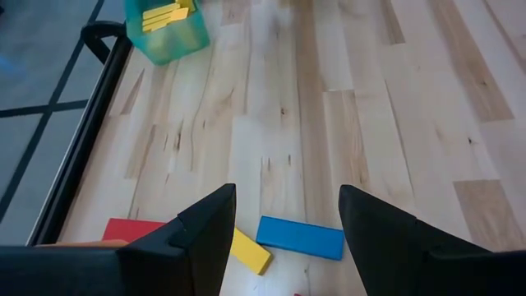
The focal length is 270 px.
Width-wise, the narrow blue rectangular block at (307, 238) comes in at 2.9 cm.
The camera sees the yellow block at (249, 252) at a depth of 28.3 cm.
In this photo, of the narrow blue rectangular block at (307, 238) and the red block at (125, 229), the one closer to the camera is the narrow blue rectangular block.
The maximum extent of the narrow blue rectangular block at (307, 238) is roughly 8.9 cm.
